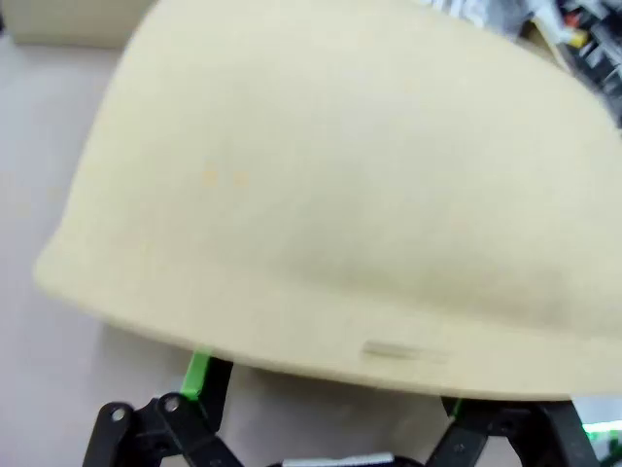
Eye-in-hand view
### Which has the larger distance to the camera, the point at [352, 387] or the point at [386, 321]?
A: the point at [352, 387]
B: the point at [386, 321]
A

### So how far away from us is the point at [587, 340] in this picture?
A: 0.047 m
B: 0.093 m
B

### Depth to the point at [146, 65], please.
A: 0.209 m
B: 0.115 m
B

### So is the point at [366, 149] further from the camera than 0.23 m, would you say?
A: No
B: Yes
A

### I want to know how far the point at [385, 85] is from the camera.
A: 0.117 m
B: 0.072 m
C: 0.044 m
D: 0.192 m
A

